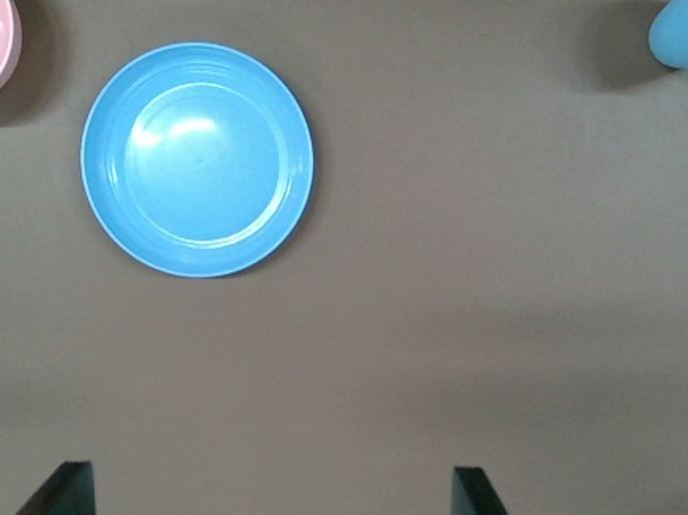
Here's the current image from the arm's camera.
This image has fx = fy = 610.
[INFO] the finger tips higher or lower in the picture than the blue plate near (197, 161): lower
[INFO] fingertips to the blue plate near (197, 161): 9.3 cm to the left, 10.2 cm up and 39.2 cm forward
